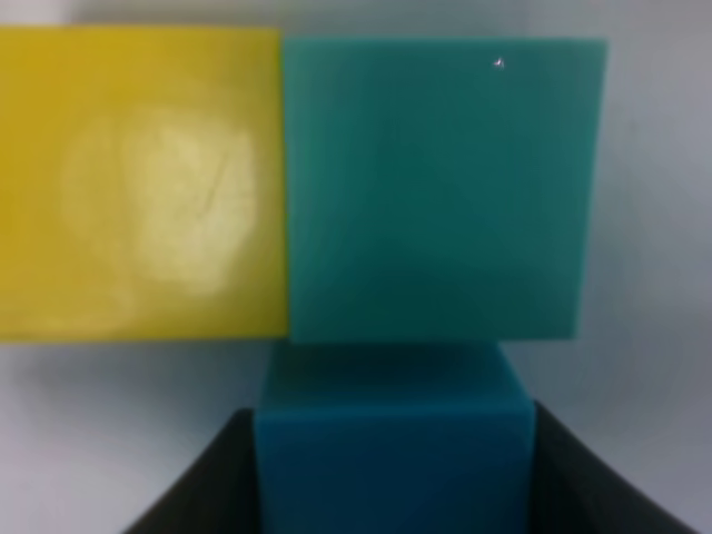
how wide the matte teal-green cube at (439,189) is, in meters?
0.038 m

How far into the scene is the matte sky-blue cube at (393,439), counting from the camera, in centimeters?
10.0 cm

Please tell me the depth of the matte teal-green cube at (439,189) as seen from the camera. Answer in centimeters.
8.4 cm

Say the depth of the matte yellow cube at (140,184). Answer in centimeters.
8.3 cm

